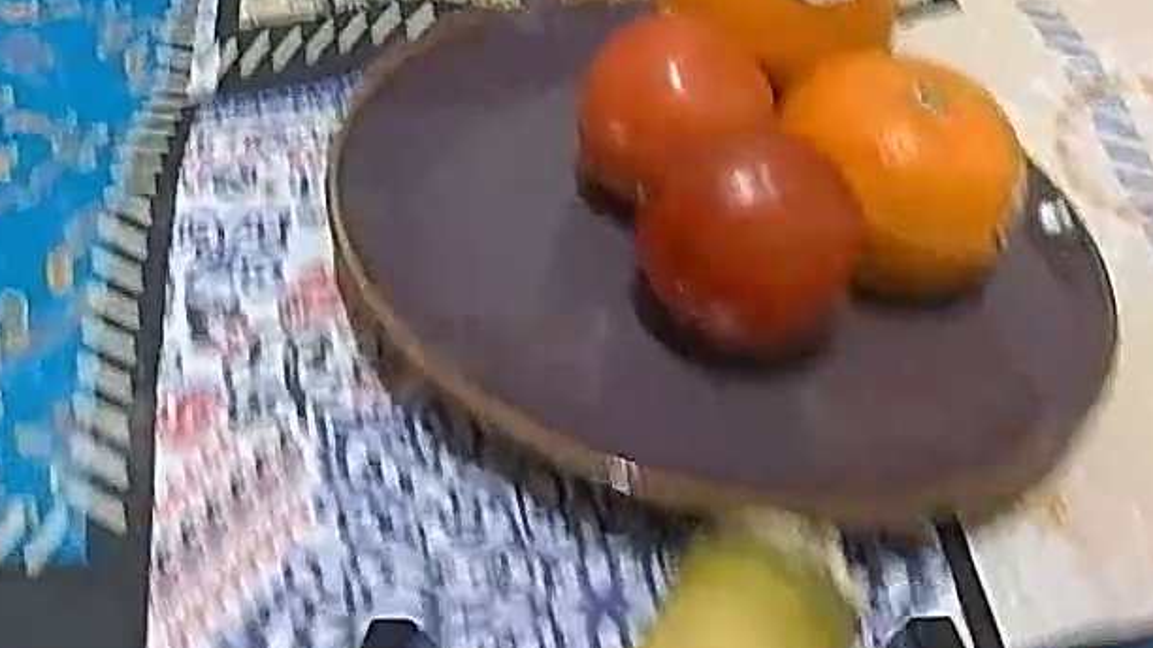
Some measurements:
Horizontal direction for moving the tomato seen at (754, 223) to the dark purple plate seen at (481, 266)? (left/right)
left
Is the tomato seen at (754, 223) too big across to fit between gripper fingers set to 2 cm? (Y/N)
Y
